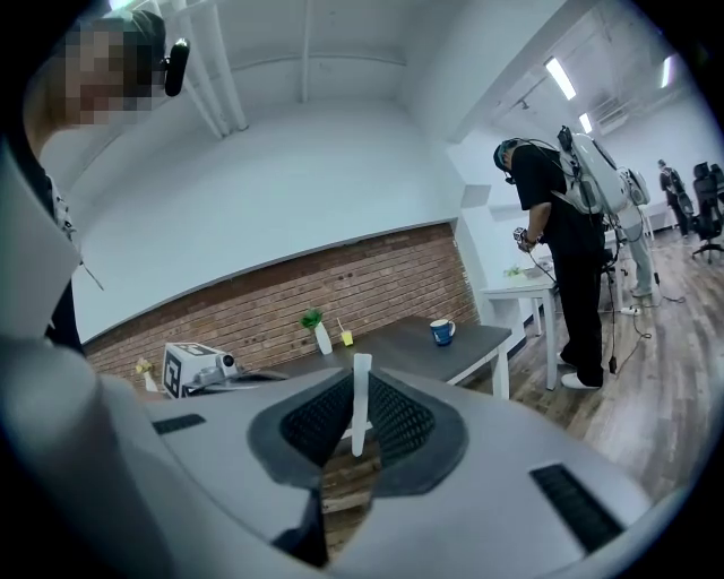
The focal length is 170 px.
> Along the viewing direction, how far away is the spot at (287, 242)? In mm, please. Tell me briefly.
The spot at (287, 242) sits 1050 mm from the camera.
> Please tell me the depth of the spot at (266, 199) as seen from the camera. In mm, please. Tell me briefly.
The z-distance from the camera to the spot at (266, 199) is 1043 mm.
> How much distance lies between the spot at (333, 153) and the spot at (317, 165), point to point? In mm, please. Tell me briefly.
As the crow flies, the spot at (333, 153) to the spot at (317, 165) is 191 mm.
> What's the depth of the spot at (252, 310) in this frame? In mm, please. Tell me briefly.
The camera sees the spot at (252, 310) at a depth of 1089 mm.
